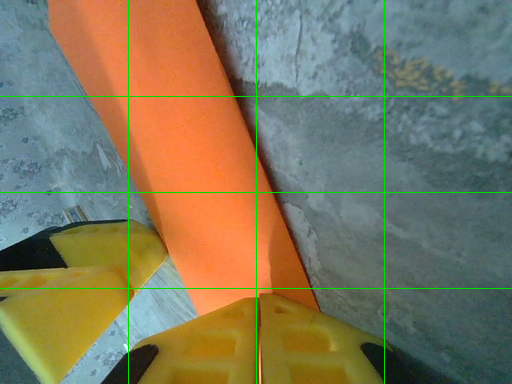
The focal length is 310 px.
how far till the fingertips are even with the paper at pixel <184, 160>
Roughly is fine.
26 millimetres
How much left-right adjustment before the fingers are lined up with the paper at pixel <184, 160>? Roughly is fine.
left: 24 millimetres
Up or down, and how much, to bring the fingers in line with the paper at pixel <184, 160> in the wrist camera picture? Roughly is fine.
up: 38 millimetres
